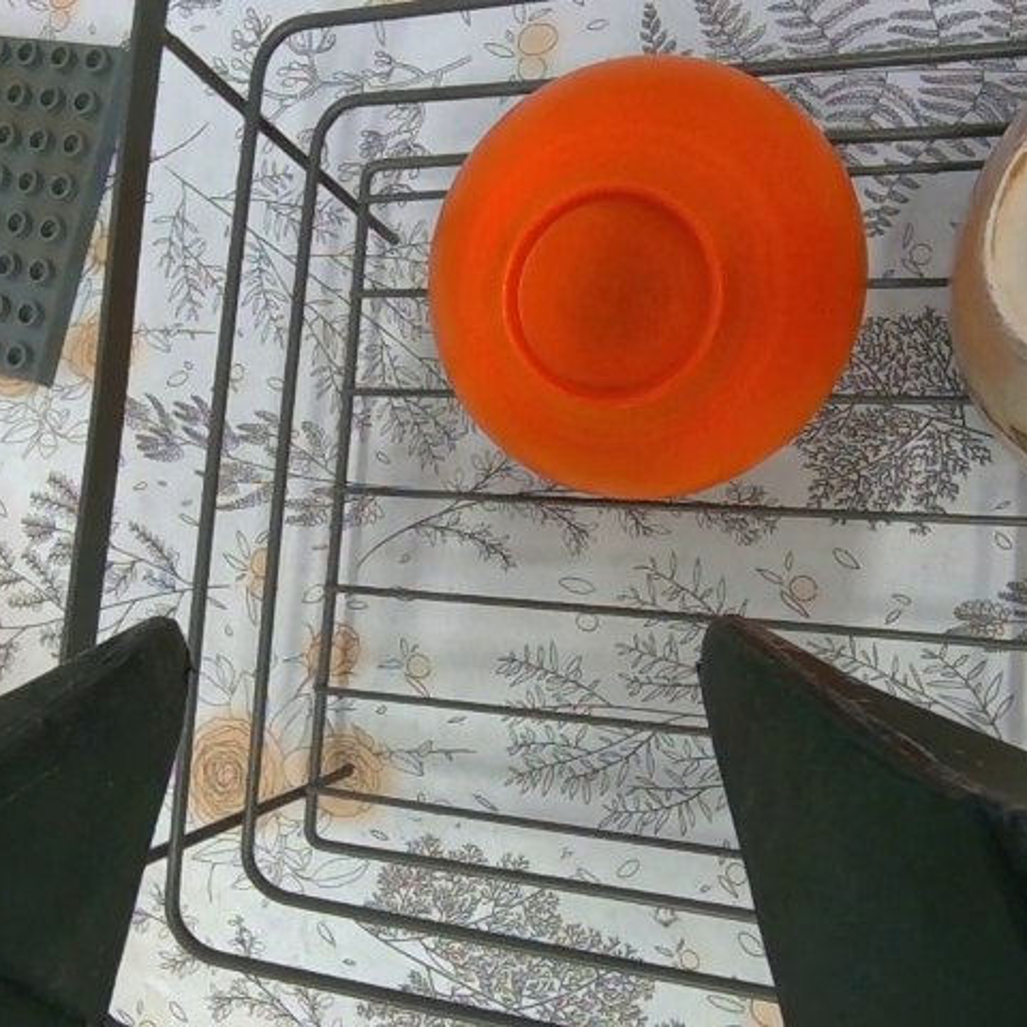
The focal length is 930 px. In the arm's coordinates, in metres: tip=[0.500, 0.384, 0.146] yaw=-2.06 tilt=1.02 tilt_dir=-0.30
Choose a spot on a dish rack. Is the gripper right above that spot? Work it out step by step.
Dish rack: pixel (379, 197)
Spot straight below the gripper: (585, 634)
Gap right in the image ≈ -0.055 m
Gap up in the image ≈ 0.133 m
Image right, in the arm's axes = (cos(yaw), sin(yaw)) = (cos(-2.06), sin(-2.06)) = (-0.470, -0.883)
Image up, in the arm's axes = (-sin(yaw), cos(yaw)) = (0.883, -0.470)
Move = gap right × image right + gap up × image up = -0.055 × (-0.470, -0.883) + 0.133 × (0.883, -0.470) = (0.143, -0.014) m
New position = tip + move = (0.500, 0.384) + (0.143, -0.014) = (0.643, 0.370) m
Distance to move = √(0.143² + (-0.014)²) = 0.144 m
Lined up (within 0.02 m)? 0.144 ≥ 0.02, so no
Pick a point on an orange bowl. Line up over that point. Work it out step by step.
Orange bowl: pixel (649, 244)
Spot straight below the gripper: (585, 634)
Gap right in the image ≈ 0.031 m
Gap up in the image ≈ 0.081 m
Image right, in the arm's axes = (cos(yaw), sin(yaw)) = (cos(-2.06), sin(-2.06)) = (-0.470, -0.883)
Image up, in the arm's axes = (-sin(yaw), cos(yaw)) = (0.883, -0.470)
Move = gap right × image right + gap up × image up = 0.031 × (-0.470, -0.883) + 0.081 × (0.883, -0.470) = (0.057, -0.065) m
New position = tip + move = (0.500, 0.384) + (0.057, -0.065) = (0.557, 0.319) m
Distance to move = √(0.057² + (-0.065)²) = 0.086 m
Already lined up (within 0.02 m)? 0.086 ≥ 0.02, so no
